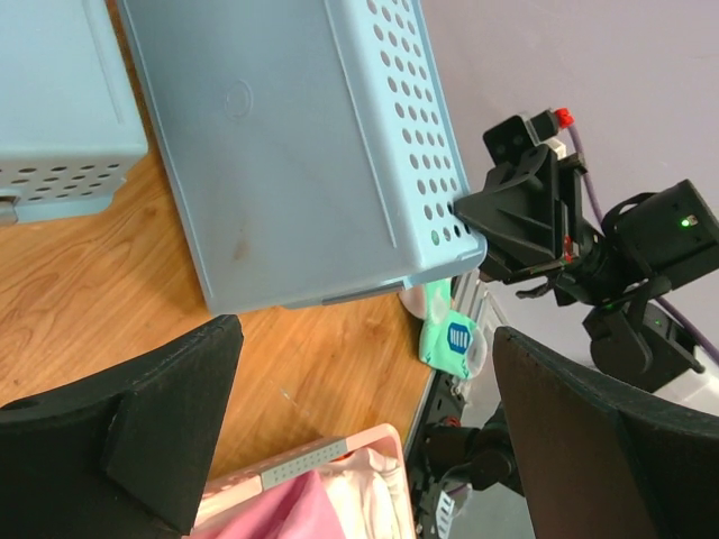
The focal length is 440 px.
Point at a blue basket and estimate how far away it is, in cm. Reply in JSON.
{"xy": [310, 154], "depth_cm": 25.5}
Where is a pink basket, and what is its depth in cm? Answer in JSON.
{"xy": [223, 496], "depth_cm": 25.1}
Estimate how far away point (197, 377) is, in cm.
11.1
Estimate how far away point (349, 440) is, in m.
0.336
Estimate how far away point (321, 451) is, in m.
0.312
